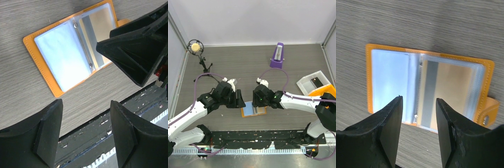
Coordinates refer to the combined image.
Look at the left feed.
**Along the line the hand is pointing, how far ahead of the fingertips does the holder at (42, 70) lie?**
Approximately 7.8 cm.

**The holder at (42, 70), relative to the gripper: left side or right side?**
Pretty sure it's left.

